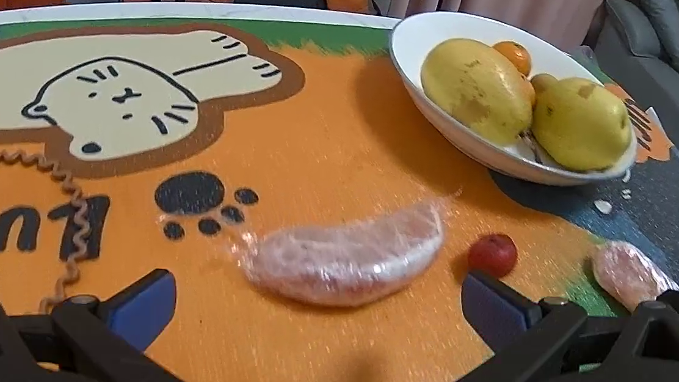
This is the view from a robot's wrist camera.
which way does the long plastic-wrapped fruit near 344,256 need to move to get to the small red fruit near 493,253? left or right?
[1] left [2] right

[2]

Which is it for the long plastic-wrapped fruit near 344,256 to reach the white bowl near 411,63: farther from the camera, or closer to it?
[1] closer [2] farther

[2]

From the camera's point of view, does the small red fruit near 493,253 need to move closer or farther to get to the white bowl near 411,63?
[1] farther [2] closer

[1]

